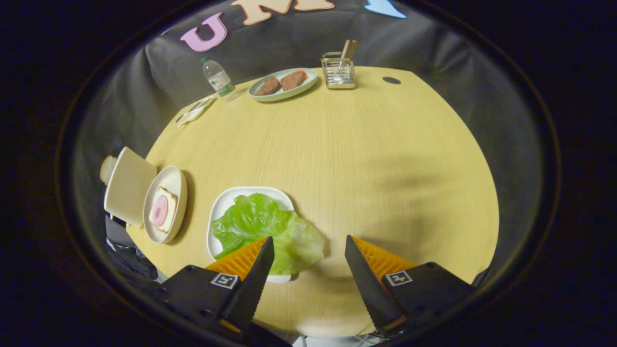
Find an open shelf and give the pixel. I can't answer that: there isn't an open shelf in the photo.
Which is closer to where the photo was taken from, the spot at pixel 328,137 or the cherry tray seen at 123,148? I'd need a view that shows the cherry tray, and this one doesn't.
